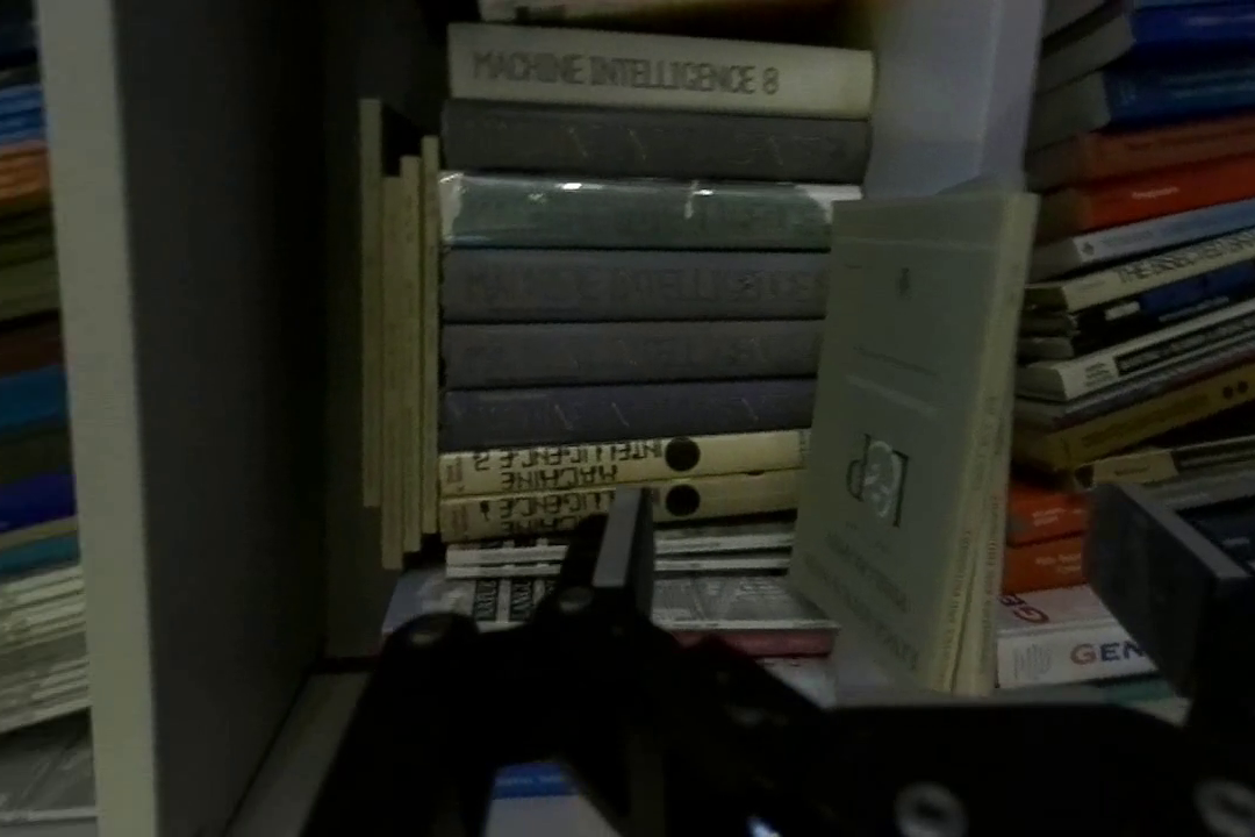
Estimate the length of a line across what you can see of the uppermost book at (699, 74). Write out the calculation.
Physical size ≈ 25.1 cm
Endpoints: (448, 59), (873, 85)
Apparent size = sqrt((873 - 448)^2 + (85 - 59)^2) = 426 px
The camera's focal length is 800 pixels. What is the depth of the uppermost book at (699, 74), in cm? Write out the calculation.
Depth = focal length * physical size / apparent size = 800 * 25.1 / 426 = 47.1 cm
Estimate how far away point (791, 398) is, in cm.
52.5
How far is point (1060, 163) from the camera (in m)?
0.563
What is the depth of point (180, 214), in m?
0.351
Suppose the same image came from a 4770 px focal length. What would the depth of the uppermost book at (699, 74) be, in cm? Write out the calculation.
Depth = focal length * physical size / apparent size = 4770 * 25.1 / 426 = 281.0 cm
